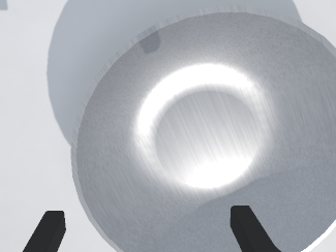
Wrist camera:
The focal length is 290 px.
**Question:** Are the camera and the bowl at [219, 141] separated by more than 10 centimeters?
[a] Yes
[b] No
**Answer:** [a]

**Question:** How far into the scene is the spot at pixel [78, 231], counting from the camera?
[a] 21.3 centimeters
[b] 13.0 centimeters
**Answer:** [a]

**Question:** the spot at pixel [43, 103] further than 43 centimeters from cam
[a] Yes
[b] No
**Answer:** [b]

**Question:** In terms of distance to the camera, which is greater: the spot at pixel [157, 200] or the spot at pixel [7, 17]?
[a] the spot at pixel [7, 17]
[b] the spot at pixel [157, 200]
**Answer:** [b]

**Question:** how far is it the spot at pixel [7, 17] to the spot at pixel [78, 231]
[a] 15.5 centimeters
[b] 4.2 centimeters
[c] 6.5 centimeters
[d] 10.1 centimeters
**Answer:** [a]

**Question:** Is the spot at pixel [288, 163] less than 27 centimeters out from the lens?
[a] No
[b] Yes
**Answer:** [b]

